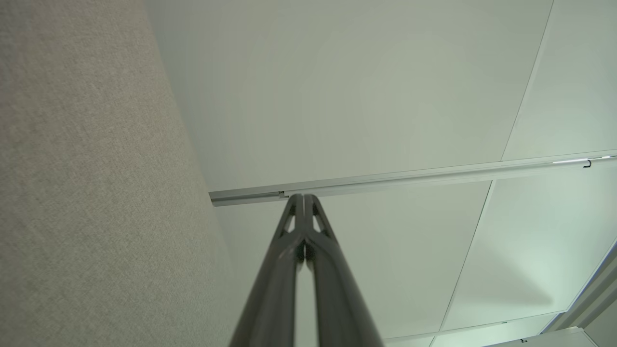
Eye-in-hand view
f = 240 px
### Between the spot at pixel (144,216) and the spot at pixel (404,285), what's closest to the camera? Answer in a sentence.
Of the spot at pixel (144,216) and the spot at pixel (404,285), the one in front from the camera's view is the spot at pixel (144,216).

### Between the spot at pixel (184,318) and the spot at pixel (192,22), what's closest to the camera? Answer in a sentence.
Of the spot at pixel (184,318) and the spot at pixel (192,22), the one in front from the camera's view is the spot at pixel (184,318).

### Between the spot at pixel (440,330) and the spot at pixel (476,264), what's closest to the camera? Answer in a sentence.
Of the spot at pixel (440,330) and the spot at pixel (476,264), the one in front from the camera's view is the spot at pixel (476,264).

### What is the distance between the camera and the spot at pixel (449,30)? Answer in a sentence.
From the viewpoint of this photo, the spot at pixel (449,30) is 62.4 centimeters away.

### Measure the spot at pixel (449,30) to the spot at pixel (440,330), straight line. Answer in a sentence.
Measured in 3D, the distance from the spot at pixel (449,30) to the spot at pixel (440,330) is 163.3 centimeters.

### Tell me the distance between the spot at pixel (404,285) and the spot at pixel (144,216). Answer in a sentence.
A string stretched from the spot at pixel (404,285) to the spot at pixel (144,216) would measure 120.7 centimeters.

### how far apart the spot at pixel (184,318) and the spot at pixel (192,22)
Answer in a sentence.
As the crow flies, the spot at pixel (184,318) to the spot at pixel (192,22) is 64.6 centimeters.

